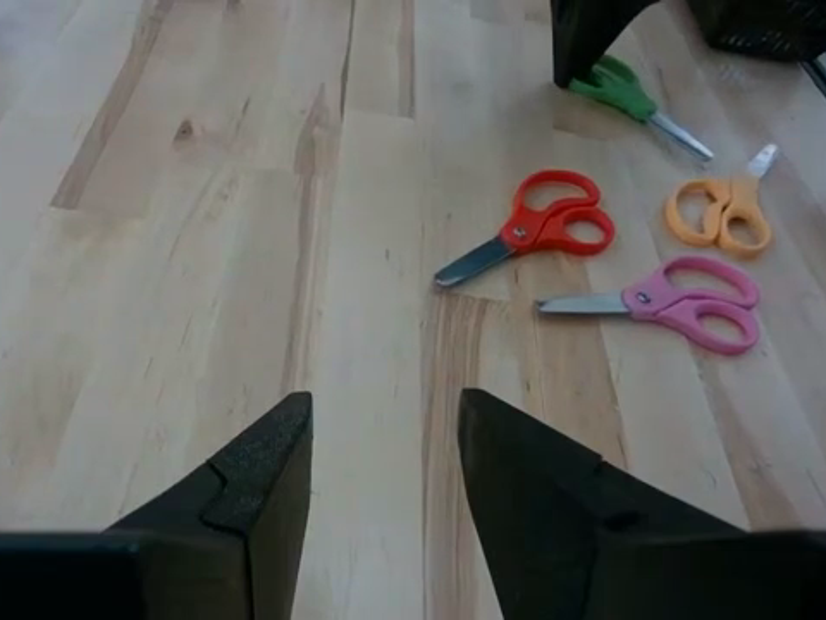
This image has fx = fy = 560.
From the fingertips, how far forward (along the gripper axis) is the orange scissors located at (732,192)?
A. 13.6cm
B. 8.0cm
C. 23.0cm
C. 23.0cm
Does the hand have to go higher or lower in its camera image to point at the orange scissors located at (732,192)?
A. down
B. up
B. up
I need the approach-axis distance from the fingertips to the pink scissors located at (666,303).
A. 7.2cm
B. 22.5cm
C. 15.3cm
D. 10.5cm
C. 15.3cm
The red scissors located at (532,231) closer than 30cm to the fingertips?
A. Yes
B. No
A. Yes
Would the gripper have to move left or right to meet the orange scissors located at (732,192)?
A. right
B. left
A. right
Say whether the arm needs to shift left or right to align with the pink scissors located at (666,303).
A. right
B. left
A. right
